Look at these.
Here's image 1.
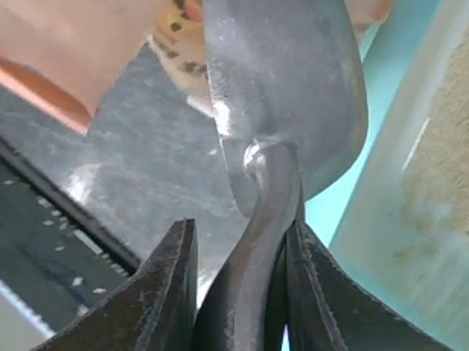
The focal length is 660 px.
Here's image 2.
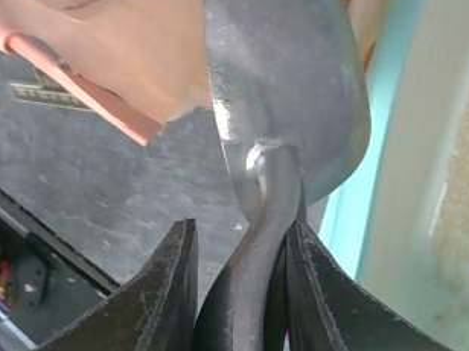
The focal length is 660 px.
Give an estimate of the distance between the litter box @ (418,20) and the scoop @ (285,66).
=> 13.0 cm
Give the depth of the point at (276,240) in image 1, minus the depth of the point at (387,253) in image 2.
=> -32.2 cm
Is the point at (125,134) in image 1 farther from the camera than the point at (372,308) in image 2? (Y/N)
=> Y
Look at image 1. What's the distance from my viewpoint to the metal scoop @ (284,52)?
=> 16.9 cm
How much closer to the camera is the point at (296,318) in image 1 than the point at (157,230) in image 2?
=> 49.1 cm
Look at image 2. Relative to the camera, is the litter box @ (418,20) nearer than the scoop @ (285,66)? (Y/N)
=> N
